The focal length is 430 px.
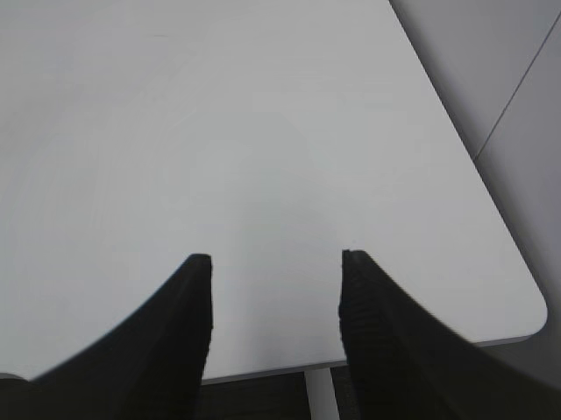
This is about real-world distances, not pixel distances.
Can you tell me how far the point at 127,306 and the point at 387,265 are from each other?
220 millimetres

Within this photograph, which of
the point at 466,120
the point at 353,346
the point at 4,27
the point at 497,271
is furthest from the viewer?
the point at 4,27

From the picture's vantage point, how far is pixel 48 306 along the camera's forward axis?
354 mm

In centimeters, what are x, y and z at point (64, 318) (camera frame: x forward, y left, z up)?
(34.8, 17.5, -10.0)

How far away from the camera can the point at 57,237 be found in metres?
0.39

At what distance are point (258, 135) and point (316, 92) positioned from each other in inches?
3.78

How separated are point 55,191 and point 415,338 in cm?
42.4

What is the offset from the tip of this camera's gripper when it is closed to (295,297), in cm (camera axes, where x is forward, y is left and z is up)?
(23.8, -1.2, -6.1)

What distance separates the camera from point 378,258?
375mm

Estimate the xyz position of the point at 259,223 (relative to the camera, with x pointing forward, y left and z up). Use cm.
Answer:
(40.3, 2.1, -2.8)

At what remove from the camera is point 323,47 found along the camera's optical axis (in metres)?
0.56

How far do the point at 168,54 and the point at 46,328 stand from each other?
354 mm

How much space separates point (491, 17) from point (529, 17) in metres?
0.06

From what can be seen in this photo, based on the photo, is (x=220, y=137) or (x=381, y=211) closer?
(x=381, y=211)

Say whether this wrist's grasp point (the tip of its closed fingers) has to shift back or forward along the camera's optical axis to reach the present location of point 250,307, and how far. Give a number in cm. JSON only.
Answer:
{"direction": "forward", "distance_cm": 23.4}

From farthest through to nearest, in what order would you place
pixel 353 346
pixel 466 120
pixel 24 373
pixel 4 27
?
pixel 4 27
pixel 466 120
pixel 24 373
pixel 353 346

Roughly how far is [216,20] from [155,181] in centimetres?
28.3

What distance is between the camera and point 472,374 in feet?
0.21

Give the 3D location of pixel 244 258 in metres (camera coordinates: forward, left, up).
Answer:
(0.382, 0.034, -0.057)

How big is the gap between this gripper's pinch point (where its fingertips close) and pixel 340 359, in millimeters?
239

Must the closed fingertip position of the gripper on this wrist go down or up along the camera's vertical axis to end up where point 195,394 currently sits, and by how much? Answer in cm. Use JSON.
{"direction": "down", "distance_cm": 2.1}

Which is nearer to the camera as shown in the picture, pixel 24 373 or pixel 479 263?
pixel 24 373

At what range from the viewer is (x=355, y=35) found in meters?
0.58

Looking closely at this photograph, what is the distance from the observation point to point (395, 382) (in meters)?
0.07

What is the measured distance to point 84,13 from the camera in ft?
1.96

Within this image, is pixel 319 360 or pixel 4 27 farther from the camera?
pixel 4 27

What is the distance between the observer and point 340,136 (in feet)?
1.53
